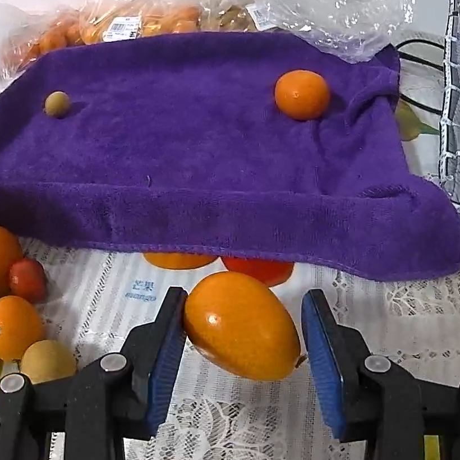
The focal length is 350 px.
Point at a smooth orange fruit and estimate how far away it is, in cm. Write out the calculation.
Pixel: (302, 92)
Edge pixels: (275, 89), (329, 100)
Apparent size = √((329 - 275)² + (100 - 89)²) = 55 px
Real size ≈ 3.9 cm
Depth = focal length × real size / apparent size = 350 × 3.9 / 55 = 24.8 cm
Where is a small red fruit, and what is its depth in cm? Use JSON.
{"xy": [24, 275], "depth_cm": 15.1}
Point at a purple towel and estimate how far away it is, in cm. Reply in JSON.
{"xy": [174, 151], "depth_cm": 22.6}
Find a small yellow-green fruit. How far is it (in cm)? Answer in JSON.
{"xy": [56, 102], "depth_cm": 25.9}
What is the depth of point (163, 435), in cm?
11.8
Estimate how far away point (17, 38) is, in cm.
33.9
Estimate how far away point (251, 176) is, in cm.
20.5
